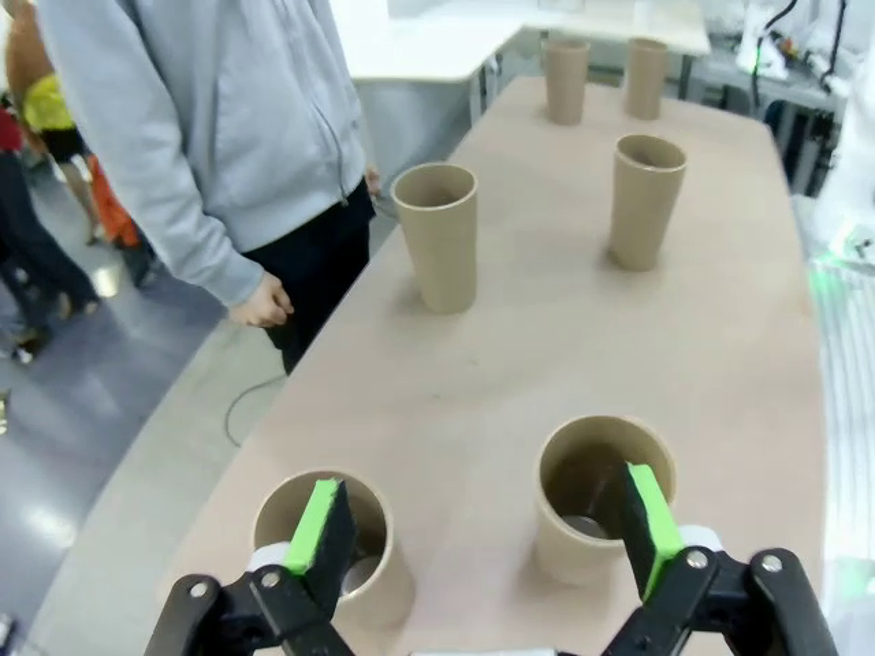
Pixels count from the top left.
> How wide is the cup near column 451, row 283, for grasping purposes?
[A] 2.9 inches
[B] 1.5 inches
A
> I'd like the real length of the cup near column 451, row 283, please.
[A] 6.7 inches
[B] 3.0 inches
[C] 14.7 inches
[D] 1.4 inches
A
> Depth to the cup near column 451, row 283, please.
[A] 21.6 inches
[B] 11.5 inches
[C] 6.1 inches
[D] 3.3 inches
A
